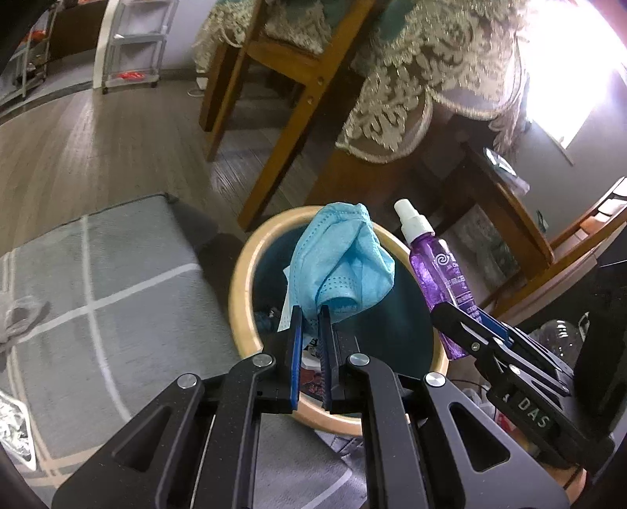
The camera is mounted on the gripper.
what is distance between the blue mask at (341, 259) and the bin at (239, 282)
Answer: about 0.106 meters
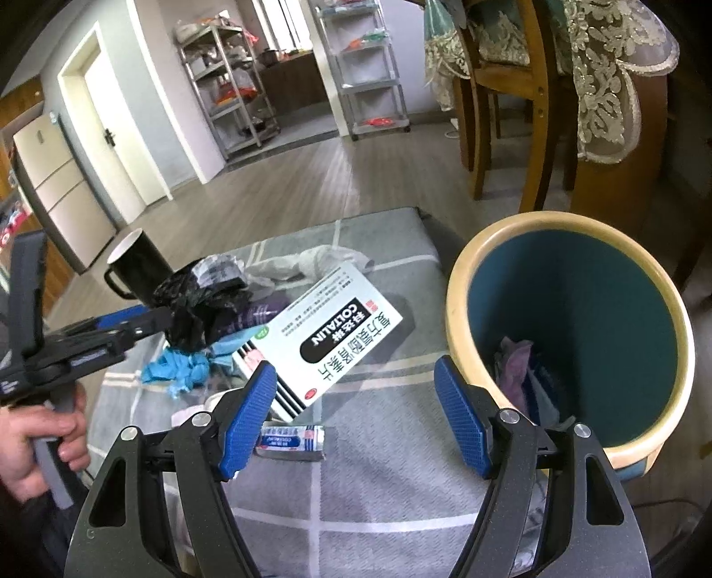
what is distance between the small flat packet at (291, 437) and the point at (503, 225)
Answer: about 0.268 meters
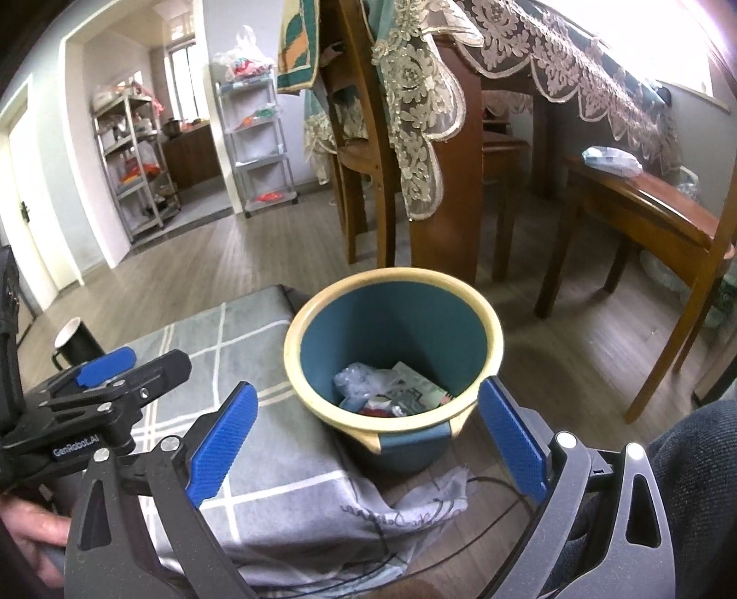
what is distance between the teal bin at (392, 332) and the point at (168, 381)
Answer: about 0.387 meters
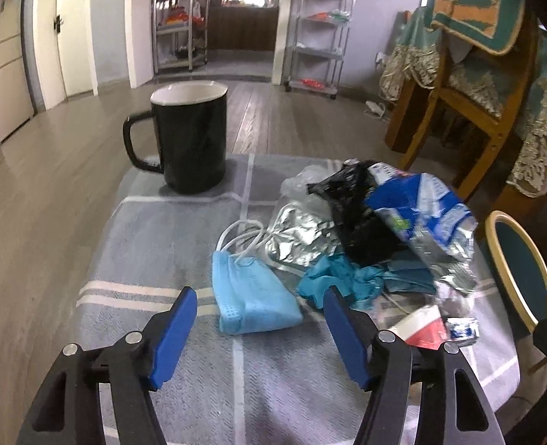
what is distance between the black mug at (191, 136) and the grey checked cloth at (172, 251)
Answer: about 0.112 meters
